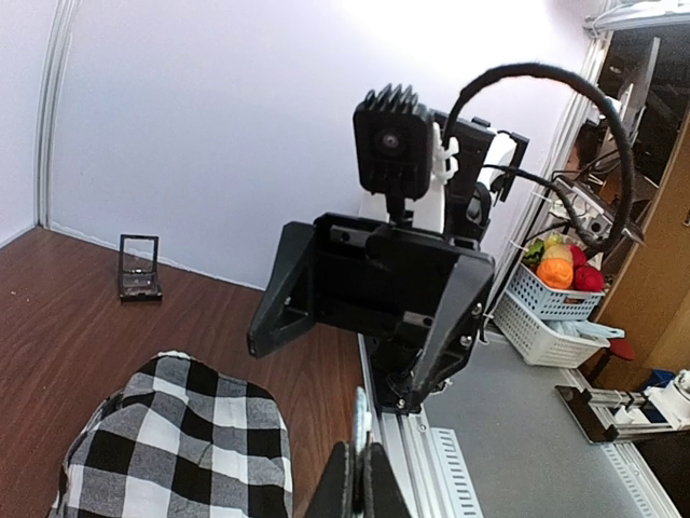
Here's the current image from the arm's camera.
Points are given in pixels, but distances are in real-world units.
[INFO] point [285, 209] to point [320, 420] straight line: 39 centimetres
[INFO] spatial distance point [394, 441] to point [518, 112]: 61 centimetres
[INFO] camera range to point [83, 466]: 21 centimetres
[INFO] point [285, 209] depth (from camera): 66 centimetres
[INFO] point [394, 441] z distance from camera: 43 centimetres
